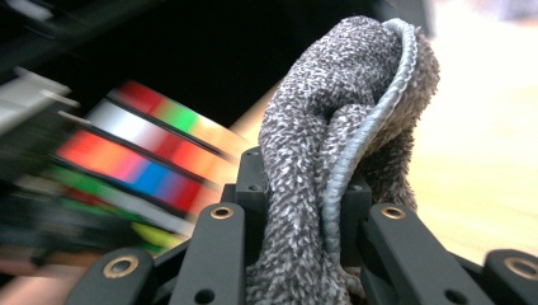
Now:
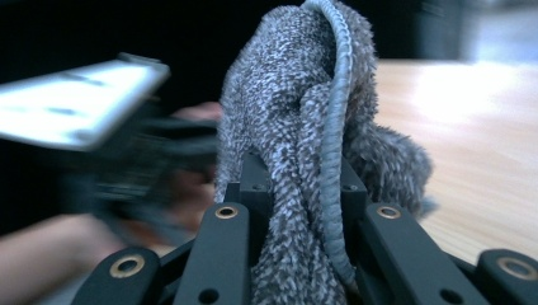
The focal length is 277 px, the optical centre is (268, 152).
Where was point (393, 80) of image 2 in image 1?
hidden
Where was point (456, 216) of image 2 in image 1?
[422, 195]
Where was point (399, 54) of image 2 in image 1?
hidden
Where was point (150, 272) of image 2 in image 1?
on the gripper
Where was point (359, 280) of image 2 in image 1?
on the gripper
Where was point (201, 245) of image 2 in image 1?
on the gripper
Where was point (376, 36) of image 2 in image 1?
hidden
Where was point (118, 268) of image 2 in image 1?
on the gripper
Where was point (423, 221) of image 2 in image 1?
hidden
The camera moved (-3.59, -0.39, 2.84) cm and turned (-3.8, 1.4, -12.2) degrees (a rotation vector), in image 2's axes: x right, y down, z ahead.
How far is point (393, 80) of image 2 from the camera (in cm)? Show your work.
Match in image 1: hidden, so can't triangulate
Depth by eye ≈ 51.3 cm
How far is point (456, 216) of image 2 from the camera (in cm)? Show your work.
Match in image 1: (422, 195)
Lens distortion: small
Without the rotation = (422, 195) rotated by (3.8, -1.4, 12.2) degrees = (401, 206)
Parallax in x = 401 − 456 = -55 px
Pixels from centre = 401 − 268 = 133 px
Depth = (focal length × move right − pixels from centre × move ahead) ÷ parallax = (277 × (-3.59) − 133 × 2.84) ÷ (-55) = (-994.43 − 377.72) ÷ (-55) = -1372.15 ÷ (-55) = 24.9 cm
